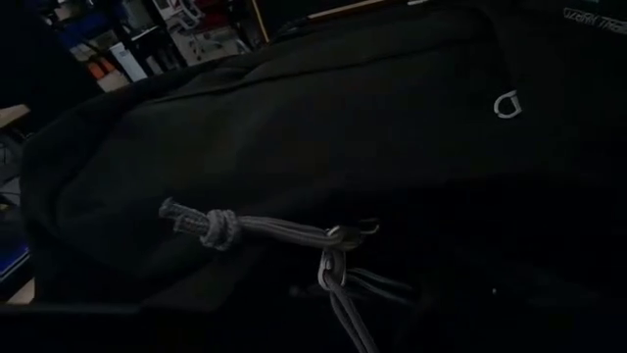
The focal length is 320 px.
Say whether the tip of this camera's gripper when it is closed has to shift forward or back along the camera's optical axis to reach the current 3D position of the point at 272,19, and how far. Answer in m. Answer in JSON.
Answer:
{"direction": "forward", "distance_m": 1.427}

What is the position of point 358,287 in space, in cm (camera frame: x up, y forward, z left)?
(-3.2, 9.2, -1.2)

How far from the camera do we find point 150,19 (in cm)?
329.6

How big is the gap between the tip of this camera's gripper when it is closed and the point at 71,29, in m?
4.196

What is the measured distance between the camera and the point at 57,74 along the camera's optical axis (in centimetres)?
275.4

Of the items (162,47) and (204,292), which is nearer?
(204,292)

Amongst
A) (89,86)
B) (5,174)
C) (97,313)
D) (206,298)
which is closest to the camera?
(97,313)

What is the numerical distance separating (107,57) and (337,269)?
4.135m

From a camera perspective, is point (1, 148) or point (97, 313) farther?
point (1, 148)

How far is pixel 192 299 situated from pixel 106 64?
170.65 inches

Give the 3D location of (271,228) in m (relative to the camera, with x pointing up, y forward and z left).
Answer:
(-0.015, 0.095, 0.013)

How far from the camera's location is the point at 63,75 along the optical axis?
279.7cm

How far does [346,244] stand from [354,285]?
1.4cm

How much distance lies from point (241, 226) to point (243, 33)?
335.5cm

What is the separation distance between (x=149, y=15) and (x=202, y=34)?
108.9 cm

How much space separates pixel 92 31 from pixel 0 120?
189.6cm

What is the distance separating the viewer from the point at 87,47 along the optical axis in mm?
3333

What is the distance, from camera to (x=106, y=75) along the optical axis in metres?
3.599

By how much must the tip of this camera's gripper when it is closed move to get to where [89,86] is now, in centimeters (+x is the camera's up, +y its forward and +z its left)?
(91.3, 292.0, 219.5)

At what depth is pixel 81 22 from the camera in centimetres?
309.1

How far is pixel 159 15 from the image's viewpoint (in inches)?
133.83

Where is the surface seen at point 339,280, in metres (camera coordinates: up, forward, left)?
(-0.028, 0.086, -0.006)

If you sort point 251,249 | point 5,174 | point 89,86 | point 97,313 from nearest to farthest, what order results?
point 97,313
point 251,249
point 5,174
point 89,86

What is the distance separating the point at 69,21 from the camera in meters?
3.090

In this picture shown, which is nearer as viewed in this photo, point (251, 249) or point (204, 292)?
point (204, 292)

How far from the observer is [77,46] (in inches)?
130.17
